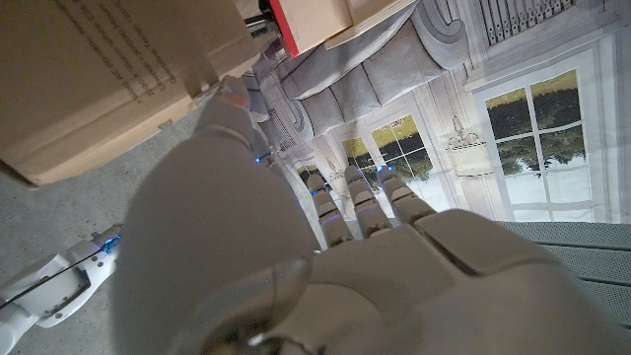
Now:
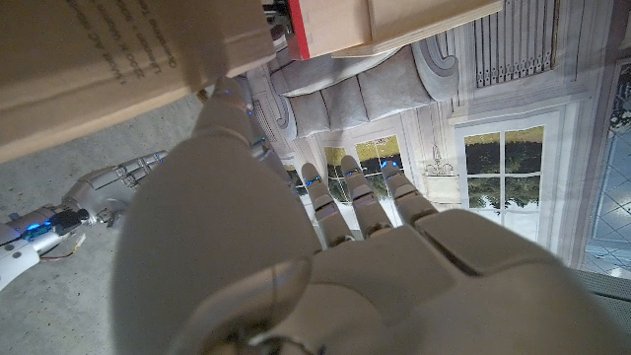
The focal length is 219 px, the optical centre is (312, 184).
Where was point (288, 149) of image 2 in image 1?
[308, 150]
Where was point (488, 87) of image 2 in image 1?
[502, 42]
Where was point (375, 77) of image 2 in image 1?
[380, 60]
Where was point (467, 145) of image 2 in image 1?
[490, 108]
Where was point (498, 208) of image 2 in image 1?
[537, 170]
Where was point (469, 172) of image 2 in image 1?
[497, 136]
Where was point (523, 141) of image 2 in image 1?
[553, 91]
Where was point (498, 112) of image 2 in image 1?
[519, 66]
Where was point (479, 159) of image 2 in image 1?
[506, 120]
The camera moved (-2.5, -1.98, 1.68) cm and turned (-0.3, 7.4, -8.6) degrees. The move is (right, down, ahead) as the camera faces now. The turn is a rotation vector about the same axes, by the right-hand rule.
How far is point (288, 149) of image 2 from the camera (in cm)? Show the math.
Same point in image 1: (308, 150)
Lens distortion: small
With the camera's turn undone = (308, 150) rotated by (0.3, -7.4, 8.6) degrees = (285, 146)
Parallax in x = 285 − 288 = -3 px, too small to triangulate
Depth ≈ 104.1 cm
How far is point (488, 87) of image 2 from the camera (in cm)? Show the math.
Same point in image 1: (502, 42)
Lens distortion: small, but non-square pixels can throw off triangulation
Depth ≈ 55.3 cm
